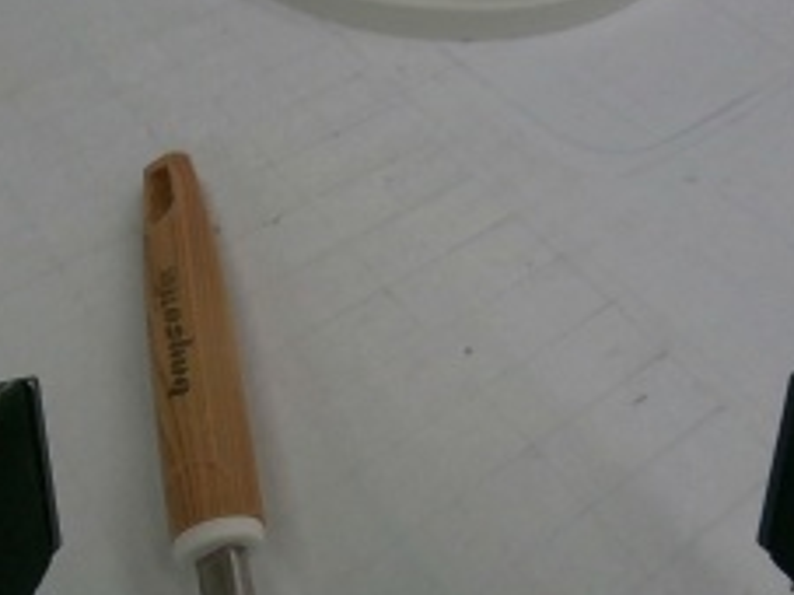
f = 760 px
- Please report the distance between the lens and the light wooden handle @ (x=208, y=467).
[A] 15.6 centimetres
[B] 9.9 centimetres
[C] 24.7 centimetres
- A
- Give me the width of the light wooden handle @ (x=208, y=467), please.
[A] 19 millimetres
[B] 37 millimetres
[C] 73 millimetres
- A
